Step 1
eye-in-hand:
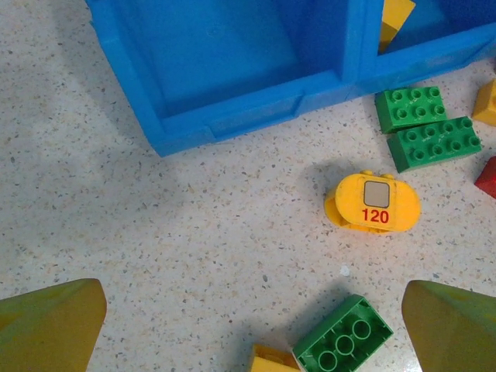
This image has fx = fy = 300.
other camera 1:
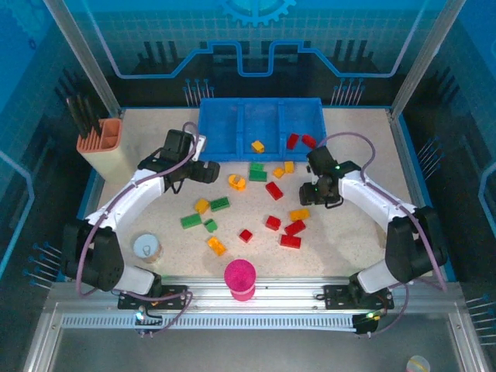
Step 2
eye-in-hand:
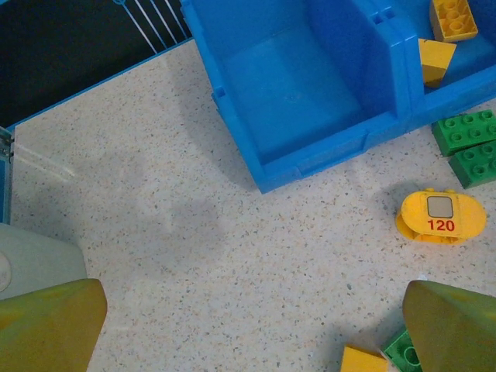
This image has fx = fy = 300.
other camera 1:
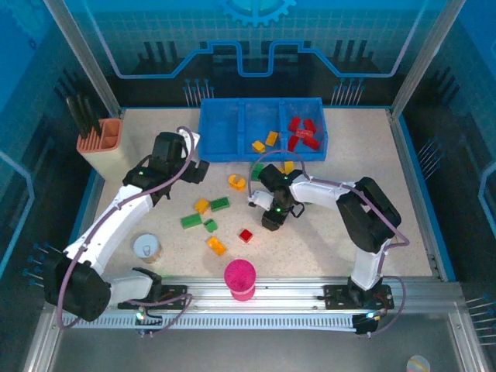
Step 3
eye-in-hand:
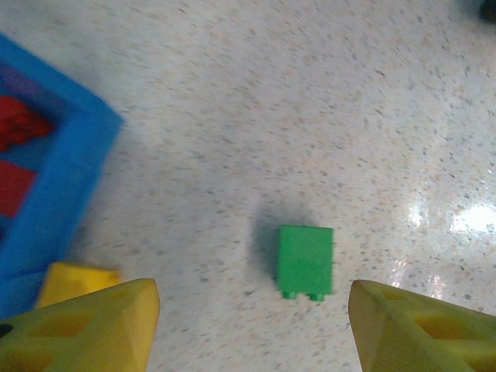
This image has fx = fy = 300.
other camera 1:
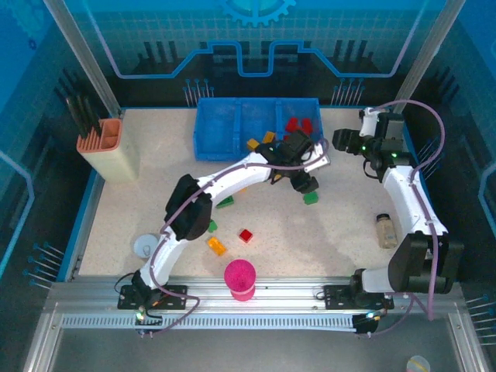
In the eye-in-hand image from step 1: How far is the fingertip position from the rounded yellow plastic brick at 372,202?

Approximately 15.5 cm.

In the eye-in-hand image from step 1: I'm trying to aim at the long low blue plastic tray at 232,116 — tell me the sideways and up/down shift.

Just 1.5 cm to the left and 2.0 cm up.

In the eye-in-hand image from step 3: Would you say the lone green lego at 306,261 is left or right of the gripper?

Should be right.

